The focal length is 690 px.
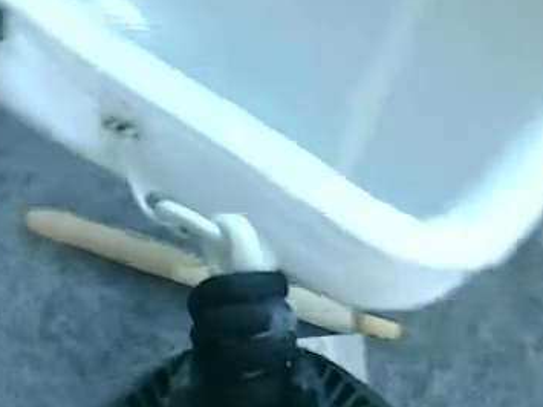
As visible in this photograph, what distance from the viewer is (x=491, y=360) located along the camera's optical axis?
215 millimetres

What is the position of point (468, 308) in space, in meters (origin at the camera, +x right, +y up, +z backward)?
(0.065, -0.034, -0.224)

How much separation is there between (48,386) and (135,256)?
51 mm

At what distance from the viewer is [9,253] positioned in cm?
25.4

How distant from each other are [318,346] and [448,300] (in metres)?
0.05

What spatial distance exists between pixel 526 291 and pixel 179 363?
0.14m

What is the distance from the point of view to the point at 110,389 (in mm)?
226

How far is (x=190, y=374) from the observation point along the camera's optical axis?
0.12 m

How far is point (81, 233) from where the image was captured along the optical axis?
0.812 ft

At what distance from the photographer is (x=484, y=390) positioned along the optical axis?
0.21m

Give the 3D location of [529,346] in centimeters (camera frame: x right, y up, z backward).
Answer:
(8.2, -4.6, -21.6)

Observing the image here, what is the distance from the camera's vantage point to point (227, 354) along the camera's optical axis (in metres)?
0.12

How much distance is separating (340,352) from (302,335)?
0.01 metres

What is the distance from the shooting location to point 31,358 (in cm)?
23.4
